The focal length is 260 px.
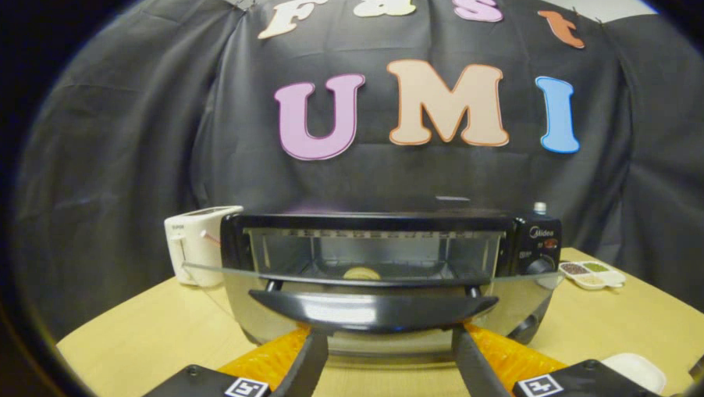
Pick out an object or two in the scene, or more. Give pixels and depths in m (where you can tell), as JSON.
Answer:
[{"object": "white toaster", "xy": [196, 241], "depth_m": 0.424}, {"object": "small round food", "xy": [361, 273]}, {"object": "small dish", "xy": [591, 273], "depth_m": 0.360}, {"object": "table", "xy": [147, 326]}, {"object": "door handle", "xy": [372, 309]}]

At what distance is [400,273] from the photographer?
0.40 metres

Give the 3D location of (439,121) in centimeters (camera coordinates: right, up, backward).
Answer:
(23.8, 25.7, -66.9)

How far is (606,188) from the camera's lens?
57.5 centimetres

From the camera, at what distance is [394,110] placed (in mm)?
693

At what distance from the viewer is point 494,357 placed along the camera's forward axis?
7.9 centimetres

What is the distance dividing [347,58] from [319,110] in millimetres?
224

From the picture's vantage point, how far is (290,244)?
13.43 inches

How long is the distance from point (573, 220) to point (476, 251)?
67.7cm

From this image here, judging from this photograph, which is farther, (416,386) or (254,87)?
(254,87)

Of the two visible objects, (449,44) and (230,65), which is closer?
(449,44)

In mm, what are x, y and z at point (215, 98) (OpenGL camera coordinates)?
(-526, 438, -786)

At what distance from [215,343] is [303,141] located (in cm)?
65.3

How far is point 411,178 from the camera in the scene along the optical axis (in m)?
0.70

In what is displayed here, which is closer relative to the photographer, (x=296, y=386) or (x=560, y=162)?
(x=296, y=386)

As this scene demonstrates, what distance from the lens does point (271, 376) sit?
2.98 inches

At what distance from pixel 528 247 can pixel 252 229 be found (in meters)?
0.26

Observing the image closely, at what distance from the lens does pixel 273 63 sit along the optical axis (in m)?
0.76
